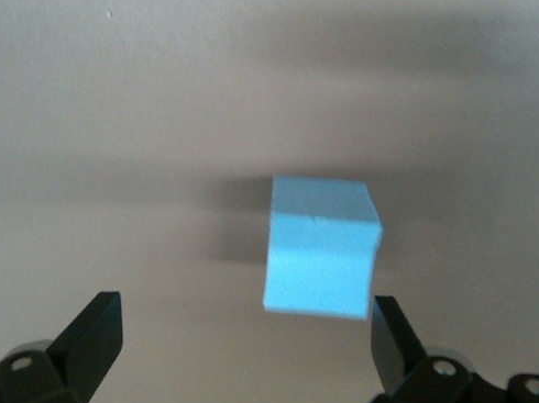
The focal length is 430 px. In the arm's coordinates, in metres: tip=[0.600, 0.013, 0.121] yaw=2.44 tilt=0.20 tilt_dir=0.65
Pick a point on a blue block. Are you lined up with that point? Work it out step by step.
Blue block: at (319, 245)
Going straight down, the gripper lands at: (266, 202)
Error right in the image ≈ 0.032 m
Error up in the image ≈ 0.001 m
Image right, in the arm's axes = (cos(yaw), sin(yaw)) = (cos(2.44), sin(2.44)) = (-0.764, 0.645)
Image up, in the arm's axes = (-sin(yaw), cos(yaw)) = (-0.645, -0.764)
Move = error right × image right + error up × image up = 0.032 × (-0.764, 0.645) + 0.001 × (-0.645, -0.764) = (-0.025, 0.020) m
New position = tip + move = (0.600, 0.013) + (-0.025, 0.020) = (0.575, 0.033) m
Length of the move = √((-0.025)² + 0.020²) = 0.032 m
Lined up (within 0.02 m)? 0.032 ≥ 0.02, so no
